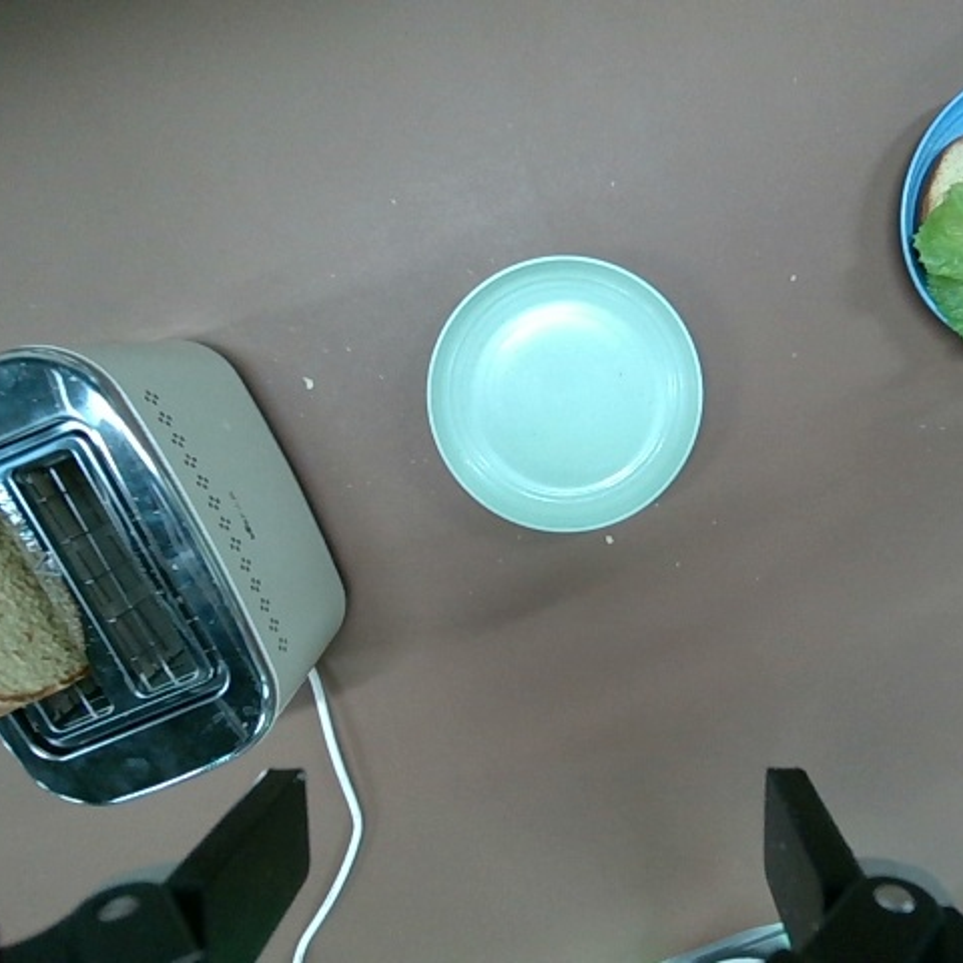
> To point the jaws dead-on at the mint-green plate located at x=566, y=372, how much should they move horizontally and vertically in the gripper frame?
You'd move 0.7 cm to the left and 11.2 cm up.
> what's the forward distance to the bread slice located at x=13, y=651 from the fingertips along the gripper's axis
Approximately 23.1 cm.
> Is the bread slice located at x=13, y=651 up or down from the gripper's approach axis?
In the end effector's frame, pointing straight at the bread slice located at x=13, y=651 requires the gripper to move down.
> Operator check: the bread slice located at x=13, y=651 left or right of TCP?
My answer: left.
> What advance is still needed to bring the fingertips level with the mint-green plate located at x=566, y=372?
Estimated 42.2 cm.
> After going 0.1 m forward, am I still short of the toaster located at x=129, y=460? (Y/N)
Y.
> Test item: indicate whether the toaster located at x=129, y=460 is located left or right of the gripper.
left
